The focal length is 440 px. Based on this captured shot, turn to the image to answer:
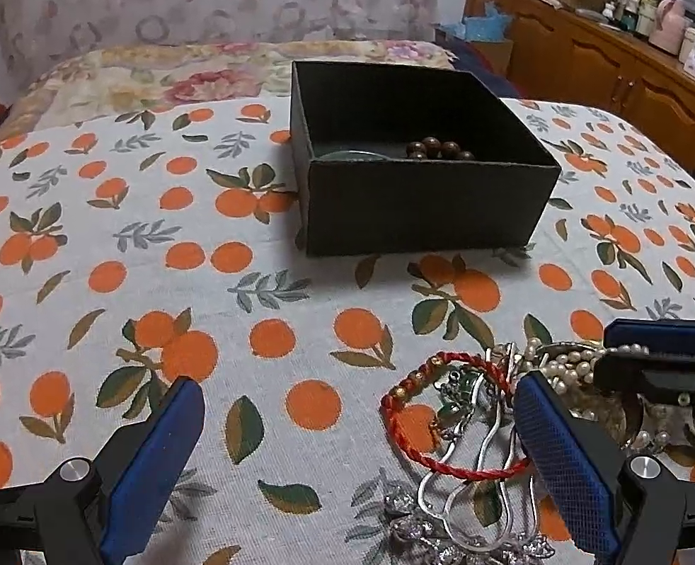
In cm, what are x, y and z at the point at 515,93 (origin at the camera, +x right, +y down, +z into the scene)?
(50.1, -56.2, 114.5)

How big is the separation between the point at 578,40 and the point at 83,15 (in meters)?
2.145

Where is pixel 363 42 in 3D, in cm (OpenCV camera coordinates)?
(5.0, -81.3, 131.9)

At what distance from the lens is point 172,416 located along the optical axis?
9.8 cm

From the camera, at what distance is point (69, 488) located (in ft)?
0.213

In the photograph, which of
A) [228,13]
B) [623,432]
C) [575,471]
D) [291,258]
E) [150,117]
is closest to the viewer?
[575,471]

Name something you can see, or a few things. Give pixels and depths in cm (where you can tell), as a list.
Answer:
- red cord bracelet [467,470]
- open black box [432,204]: 20.3 cm
- silver rhinestone hair comb [453,544]: 12.0 cm
- cluttered wooden sideboard [644,84]: 112.6 cm
- orange-print cloth [78,275]: 19.3 cm
- brown bead bracelet [435,149]

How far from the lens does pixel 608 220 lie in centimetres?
27.2

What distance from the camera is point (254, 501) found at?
0.135m

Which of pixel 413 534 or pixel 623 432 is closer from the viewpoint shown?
pixel 413 534

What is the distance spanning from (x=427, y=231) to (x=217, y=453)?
143 mm

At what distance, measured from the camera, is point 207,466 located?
5.58 inches

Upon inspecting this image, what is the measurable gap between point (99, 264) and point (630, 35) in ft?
6.449

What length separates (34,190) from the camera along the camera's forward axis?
0.776ft

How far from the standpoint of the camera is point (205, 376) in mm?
167

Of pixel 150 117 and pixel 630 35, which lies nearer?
pixel 150 117

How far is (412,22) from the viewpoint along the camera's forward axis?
6.357ft

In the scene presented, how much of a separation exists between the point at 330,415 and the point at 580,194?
252mm
